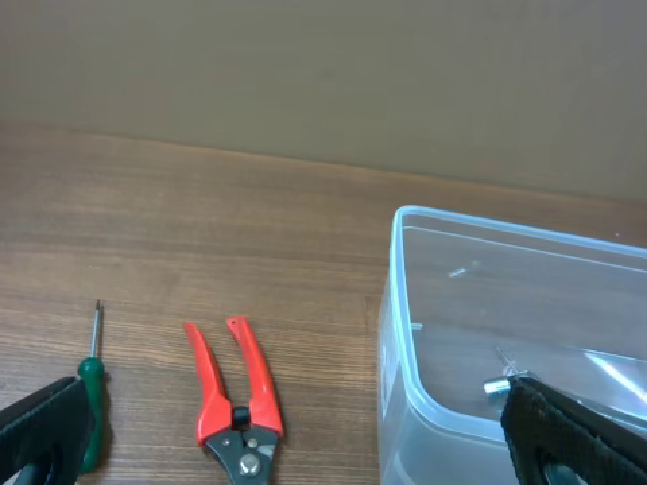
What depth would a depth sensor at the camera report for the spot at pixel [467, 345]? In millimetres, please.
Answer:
approximately 358 mm
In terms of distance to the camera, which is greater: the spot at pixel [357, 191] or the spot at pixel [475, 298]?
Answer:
the spot at pixel [357, 191]
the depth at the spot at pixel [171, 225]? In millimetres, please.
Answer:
approximately 432 mm
